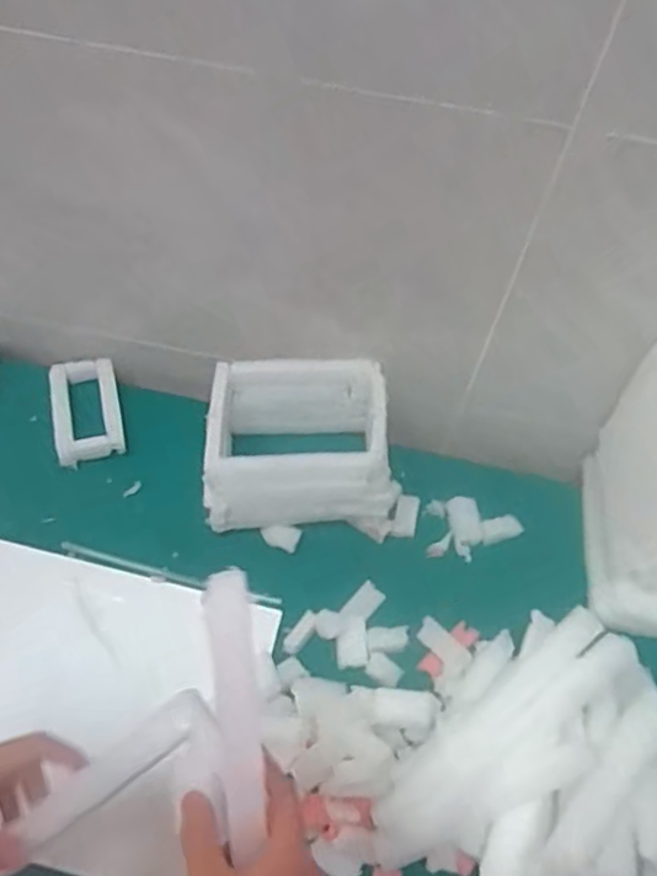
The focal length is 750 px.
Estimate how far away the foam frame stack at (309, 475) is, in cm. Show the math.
Endpoints: (202, 488), (399, 488)
Actual size ≈ 24.3 cm
Size in pixels = 399 - 202 = 197 px
Depth = focal length * actual size / size in pixels = 750 * 24.3 / 197 = 92.5 cm
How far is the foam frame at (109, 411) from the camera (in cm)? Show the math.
Endpoints: (79, 360), (92, 460)
Actual size ≈ 13.4 cm
Size in pixels = sqrt((92 - 79)^2 + (460 - 360)^2) = 101 px
Depth = focal length * actual size / size in pixels = 750 * 13.4 / 101 = 99.5 cm
